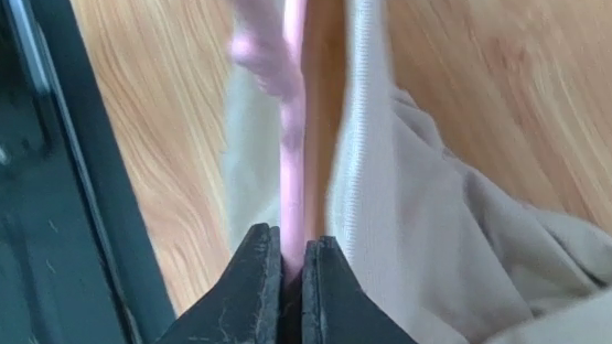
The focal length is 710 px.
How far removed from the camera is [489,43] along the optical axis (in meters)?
0.471

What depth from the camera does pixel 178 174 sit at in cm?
50.5

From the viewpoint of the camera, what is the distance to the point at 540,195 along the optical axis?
444 mm

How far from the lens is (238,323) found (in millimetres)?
92

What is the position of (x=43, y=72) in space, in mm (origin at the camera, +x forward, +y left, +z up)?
(551, 205, 78)

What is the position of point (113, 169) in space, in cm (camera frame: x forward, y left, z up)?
(52.2, 14.2, 0.2)

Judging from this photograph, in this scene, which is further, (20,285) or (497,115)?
(20,285)

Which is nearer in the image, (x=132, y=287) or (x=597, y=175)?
(x=597, y=175)

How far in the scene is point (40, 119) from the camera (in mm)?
537

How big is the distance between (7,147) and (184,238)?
16.1cm

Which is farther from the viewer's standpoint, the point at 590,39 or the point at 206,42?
the point at 206,42

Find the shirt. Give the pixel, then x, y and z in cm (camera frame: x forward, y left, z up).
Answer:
[433,235], at (40.7, -7.3, -3.6)

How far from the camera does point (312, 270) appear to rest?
0.115m

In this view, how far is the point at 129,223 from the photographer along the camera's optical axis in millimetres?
510

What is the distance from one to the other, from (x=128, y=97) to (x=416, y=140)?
22.3 centimetres

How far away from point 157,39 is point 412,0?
0.191 metres

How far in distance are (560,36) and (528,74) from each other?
0.032 meters

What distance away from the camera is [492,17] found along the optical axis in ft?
1.556
